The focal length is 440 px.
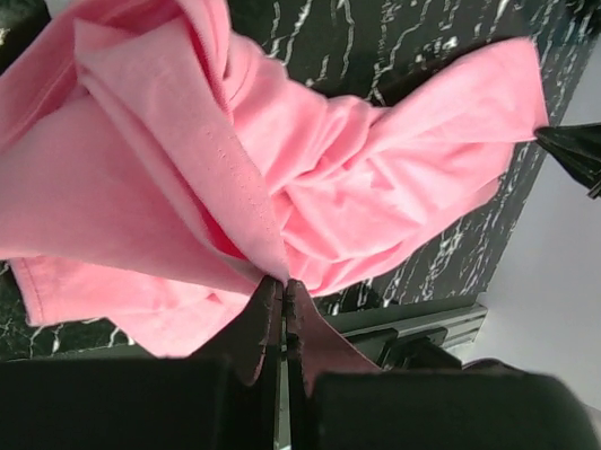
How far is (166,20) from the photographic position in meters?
0.185

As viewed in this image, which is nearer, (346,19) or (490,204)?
(346,19)

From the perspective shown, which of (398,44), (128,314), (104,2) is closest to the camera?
(104,2)

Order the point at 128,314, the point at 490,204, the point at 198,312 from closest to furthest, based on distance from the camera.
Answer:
the point at 128,314, the point at 198,312, the point at 490,204

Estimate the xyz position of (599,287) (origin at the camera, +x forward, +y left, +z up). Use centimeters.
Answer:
(76.8, -51.8, -10.8)

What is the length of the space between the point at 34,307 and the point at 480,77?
0.431 m

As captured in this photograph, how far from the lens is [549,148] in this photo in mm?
508

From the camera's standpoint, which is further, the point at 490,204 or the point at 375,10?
the point at 490,204

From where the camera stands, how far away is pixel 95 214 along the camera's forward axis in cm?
16.8

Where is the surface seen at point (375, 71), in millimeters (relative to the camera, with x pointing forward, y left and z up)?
(352, -60, 123)

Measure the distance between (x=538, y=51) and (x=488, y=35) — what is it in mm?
157

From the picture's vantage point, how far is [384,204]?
1.322ft

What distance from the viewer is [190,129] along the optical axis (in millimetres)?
141

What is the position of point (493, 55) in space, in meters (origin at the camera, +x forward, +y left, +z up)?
(0.455, -0.198, 0.175)

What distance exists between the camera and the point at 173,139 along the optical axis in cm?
14.0

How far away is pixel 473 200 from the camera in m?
0.573

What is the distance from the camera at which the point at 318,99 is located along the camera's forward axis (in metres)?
0.280

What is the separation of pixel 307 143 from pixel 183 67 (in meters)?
0.129

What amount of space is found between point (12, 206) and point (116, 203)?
1.44 inches

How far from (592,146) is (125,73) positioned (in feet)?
1.666

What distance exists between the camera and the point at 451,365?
61.7cm

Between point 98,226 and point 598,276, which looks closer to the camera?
point 98,226

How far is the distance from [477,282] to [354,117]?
0.547 metres
